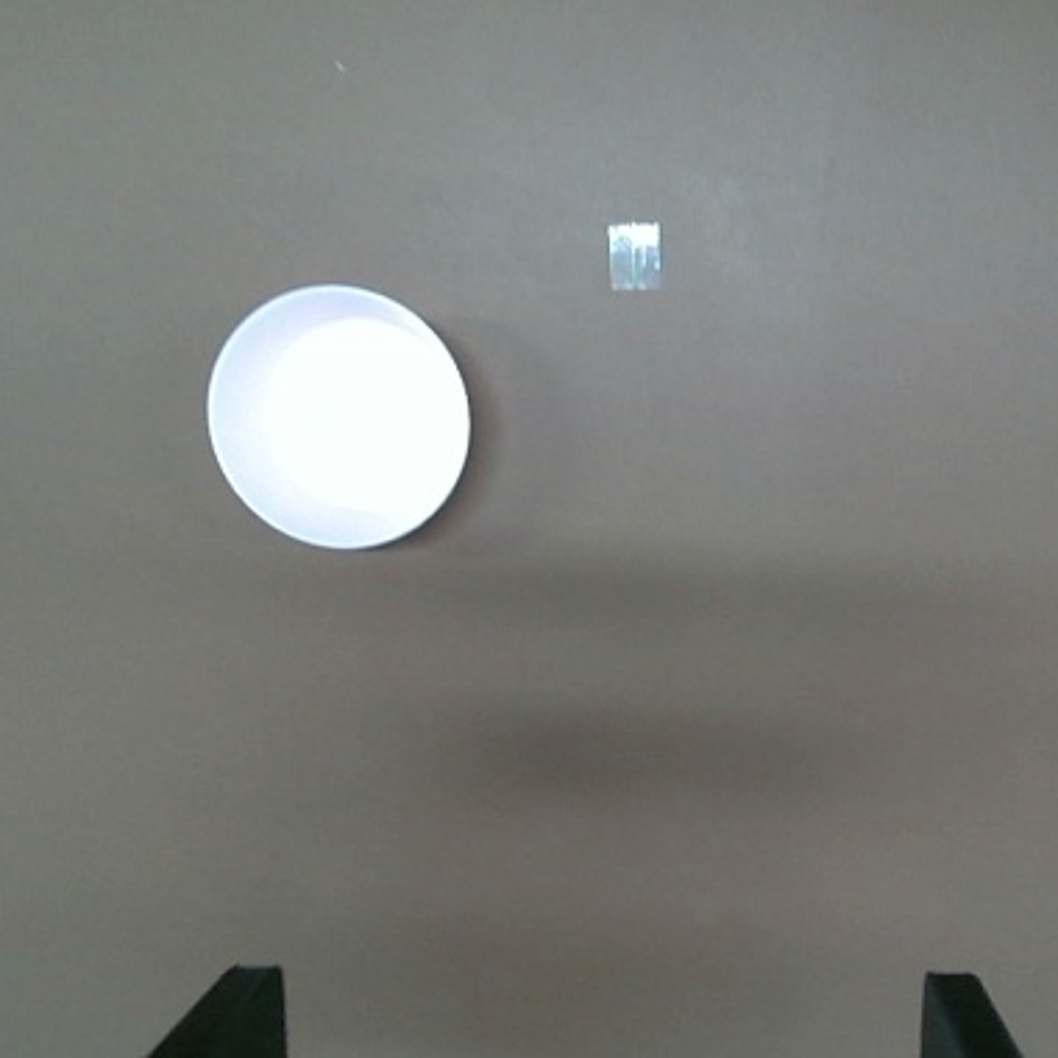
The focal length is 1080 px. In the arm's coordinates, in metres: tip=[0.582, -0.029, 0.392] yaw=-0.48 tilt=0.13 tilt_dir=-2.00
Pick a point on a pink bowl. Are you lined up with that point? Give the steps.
Pink bowl: at (335, 416)
Spot straight below the gripper: (650, 539)
Gap right in the image ≈ -0.154 m
Gap up in the image ≈ 0.066 m
Image right, in the arm's axes = (cos(yaw), sin(yaw)) = (cos(-0.48), sin(-0.48)) = (0.887, -0.462)
Image up, in the arm's axes = (-sin(yaw), cos(yaw)) = (0.462, 0.887)
Move = gap right * image right + gap up * image up = -0.154 * (0.887, -0.462) + 0.066 * (0.462, 0.887) = (-0.106, 0.130) m
Target = tip + move = (0.582, -0.029) + (-0.106, 0.130) = (0.476, 0.101) m
Distance to move = sqrt((-0.106)^2 + 0.130^2) = 0.168 m
Lined up (within 0.02 m)? 0.168 >= 0.02, so no
